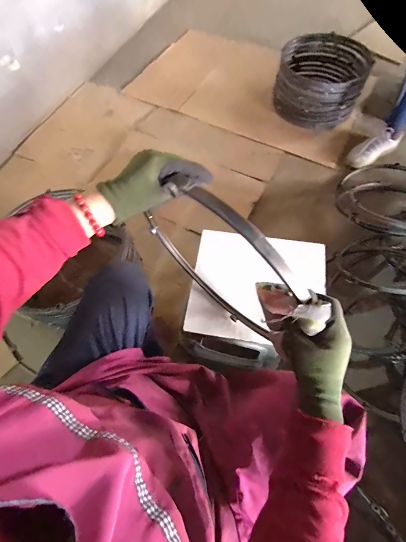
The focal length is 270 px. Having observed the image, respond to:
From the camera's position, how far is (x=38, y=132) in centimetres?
142.0

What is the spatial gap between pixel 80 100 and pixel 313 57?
1.18 metres

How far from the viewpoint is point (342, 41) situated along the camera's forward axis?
1.28m

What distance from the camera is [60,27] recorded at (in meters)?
1.35

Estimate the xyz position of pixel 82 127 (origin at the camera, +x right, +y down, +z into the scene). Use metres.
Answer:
(-0.643, -0.766, 1.465)

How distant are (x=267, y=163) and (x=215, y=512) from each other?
1.20 m

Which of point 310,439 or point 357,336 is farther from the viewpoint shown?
point 357,336

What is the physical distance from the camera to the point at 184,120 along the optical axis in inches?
53.60

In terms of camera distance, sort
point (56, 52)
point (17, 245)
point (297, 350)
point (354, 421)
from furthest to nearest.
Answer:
point (56, 52) → point (354, 421) → point (297, 350) → point (17, 245)

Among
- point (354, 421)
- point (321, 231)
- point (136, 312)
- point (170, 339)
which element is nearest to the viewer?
point (354, 421)

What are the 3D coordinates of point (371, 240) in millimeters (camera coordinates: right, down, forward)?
(588, -108, 957)

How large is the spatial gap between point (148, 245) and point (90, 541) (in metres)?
0.99

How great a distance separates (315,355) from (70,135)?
1.64 metres

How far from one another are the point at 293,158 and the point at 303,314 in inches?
44.43

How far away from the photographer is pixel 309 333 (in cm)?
31.8

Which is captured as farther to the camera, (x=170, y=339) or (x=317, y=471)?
(x=170, y=339)

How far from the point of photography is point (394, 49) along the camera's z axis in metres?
1.51

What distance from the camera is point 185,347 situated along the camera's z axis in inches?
35.69

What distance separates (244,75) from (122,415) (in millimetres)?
1572

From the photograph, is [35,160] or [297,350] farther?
[35,160]

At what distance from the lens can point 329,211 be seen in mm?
1110

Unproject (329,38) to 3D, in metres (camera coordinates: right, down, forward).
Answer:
(0.597, -1.091, 1.292)

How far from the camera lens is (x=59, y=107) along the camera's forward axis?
4.795ft
